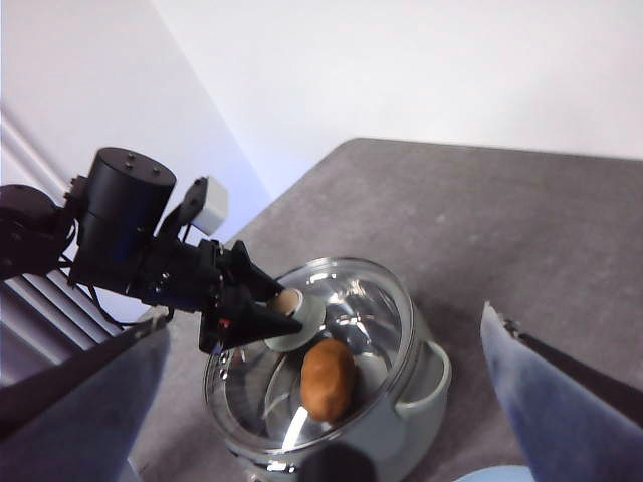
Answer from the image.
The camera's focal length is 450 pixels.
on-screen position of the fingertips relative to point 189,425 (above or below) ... above
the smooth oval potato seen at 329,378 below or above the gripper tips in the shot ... below
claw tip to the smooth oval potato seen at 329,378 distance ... 321 millimeters
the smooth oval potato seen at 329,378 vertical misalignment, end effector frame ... 210 millimeters down
